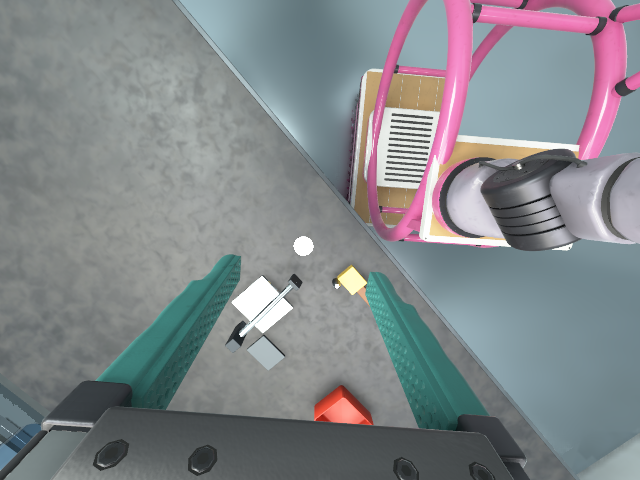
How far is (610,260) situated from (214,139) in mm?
2478

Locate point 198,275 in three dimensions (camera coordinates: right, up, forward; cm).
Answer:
(-34.3, -10.0, 73.4)

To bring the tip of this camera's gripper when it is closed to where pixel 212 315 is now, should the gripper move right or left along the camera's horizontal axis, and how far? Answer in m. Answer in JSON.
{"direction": "left", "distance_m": 0.038}

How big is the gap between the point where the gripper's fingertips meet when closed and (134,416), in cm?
11.9

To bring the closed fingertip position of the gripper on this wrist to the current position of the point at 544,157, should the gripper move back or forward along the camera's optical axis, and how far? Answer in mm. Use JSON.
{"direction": "forward", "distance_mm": 210}

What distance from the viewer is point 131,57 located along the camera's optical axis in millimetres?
629

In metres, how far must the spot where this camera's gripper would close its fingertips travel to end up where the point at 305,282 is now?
0.590

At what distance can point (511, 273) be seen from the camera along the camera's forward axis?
172.5 cm

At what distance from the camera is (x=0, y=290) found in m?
0.723

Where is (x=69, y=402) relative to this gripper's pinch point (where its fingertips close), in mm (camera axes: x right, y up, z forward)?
(-47, -14, -108)

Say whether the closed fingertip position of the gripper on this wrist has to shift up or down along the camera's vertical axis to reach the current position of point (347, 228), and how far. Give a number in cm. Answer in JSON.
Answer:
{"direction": "up", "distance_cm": 5.5}

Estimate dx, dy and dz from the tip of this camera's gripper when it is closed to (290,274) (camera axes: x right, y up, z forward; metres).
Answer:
(-0.075, -0.076, 0.575)

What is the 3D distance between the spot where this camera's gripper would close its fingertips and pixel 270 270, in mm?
589

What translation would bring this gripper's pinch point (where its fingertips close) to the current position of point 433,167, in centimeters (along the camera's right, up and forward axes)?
(27.3, 19.1, 43.7)

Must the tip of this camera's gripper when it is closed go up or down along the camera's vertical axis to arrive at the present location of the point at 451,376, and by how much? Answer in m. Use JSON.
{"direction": "down", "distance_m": 0.023}

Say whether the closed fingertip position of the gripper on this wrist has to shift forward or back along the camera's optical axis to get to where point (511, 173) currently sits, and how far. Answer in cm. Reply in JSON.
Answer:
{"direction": "forward", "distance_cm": 25.4}

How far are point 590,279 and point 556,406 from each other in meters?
0.987

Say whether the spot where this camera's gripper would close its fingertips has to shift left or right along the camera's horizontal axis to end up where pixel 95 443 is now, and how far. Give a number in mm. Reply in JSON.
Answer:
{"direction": "left", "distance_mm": 30}

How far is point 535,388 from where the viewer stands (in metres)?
1.894

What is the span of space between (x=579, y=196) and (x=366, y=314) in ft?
1.835
